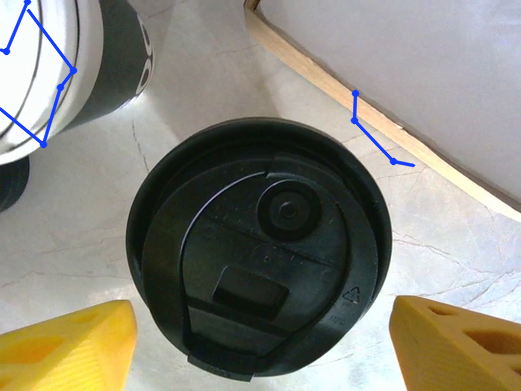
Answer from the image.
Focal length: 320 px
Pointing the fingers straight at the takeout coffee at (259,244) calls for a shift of 1 millimetre left and 19 millimetres up.
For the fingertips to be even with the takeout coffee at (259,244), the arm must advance 9 millimetres.
